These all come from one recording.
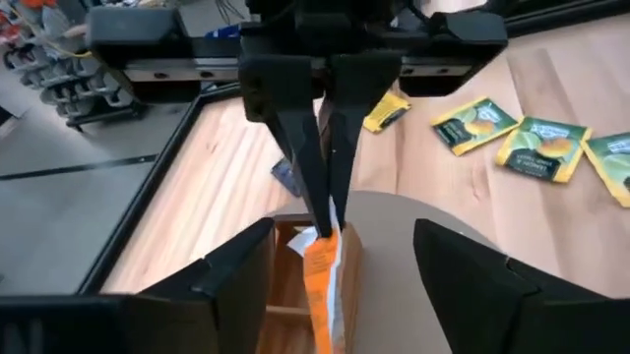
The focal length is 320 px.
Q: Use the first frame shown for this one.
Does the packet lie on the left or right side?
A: right
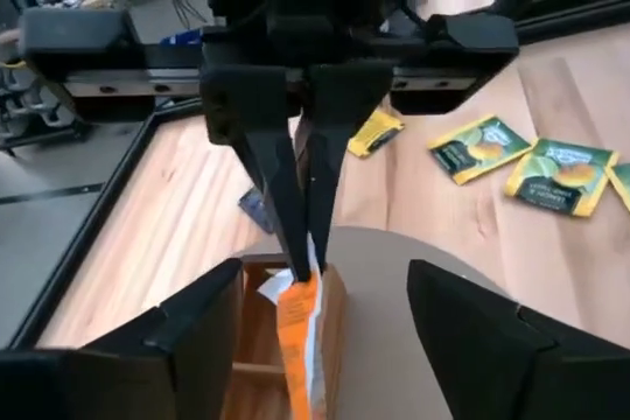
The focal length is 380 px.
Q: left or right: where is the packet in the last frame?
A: right
